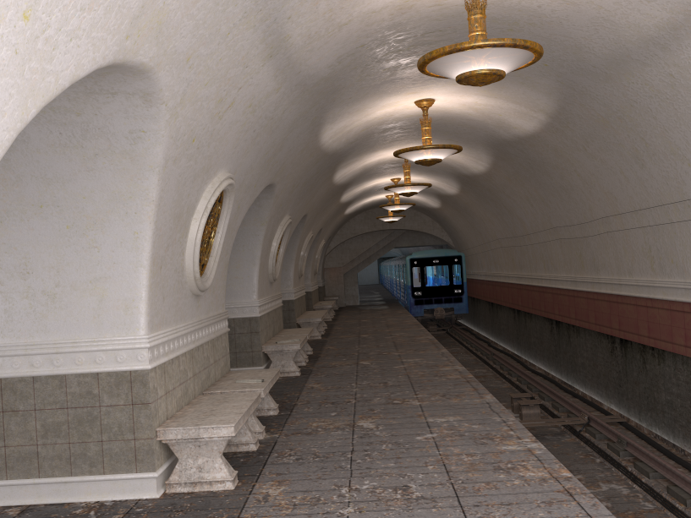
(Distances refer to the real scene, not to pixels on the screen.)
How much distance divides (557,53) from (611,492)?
16.4 feet

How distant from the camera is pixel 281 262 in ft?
45.3

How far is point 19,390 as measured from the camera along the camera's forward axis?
568 cm

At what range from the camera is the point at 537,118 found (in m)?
10.7

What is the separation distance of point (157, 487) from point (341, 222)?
2240 cm

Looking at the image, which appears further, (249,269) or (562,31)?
(249,269)

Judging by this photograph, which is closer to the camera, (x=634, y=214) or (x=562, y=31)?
(x=562, y=31)

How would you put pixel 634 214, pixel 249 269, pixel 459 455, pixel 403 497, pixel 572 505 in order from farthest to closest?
pixel 249 269 > pixel 634 214 > pixel 459 455 > pixel 403 497 > pixel 572 505

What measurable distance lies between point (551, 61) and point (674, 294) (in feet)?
11.3

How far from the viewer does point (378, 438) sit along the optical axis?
7154mm

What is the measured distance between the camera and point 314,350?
604 inches

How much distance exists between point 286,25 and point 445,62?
127 centimetres

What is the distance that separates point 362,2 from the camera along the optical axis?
624 centimetres

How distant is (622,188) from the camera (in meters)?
10.3

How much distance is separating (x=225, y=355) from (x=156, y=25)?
528 cm

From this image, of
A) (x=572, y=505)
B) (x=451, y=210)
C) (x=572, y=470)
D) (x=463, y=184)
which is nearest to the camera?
(x=572, y=505)

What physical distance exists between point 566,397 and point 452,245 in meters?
17.5

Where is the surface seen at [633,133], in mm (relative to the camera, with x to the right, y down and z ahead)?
(3373, -1468, 8852)

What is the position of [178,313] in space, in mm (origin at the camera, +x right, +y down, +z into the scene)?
(-1485, 482, 6664)

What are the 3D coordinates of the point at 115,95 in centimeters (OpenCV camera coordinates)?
(-143, -101, 466)

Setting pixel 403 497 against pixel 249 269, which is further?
pixel 249 269

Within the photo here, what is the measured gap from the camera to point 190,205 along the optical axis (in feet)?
21.3

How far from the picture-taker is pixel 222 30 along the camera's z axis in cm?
487
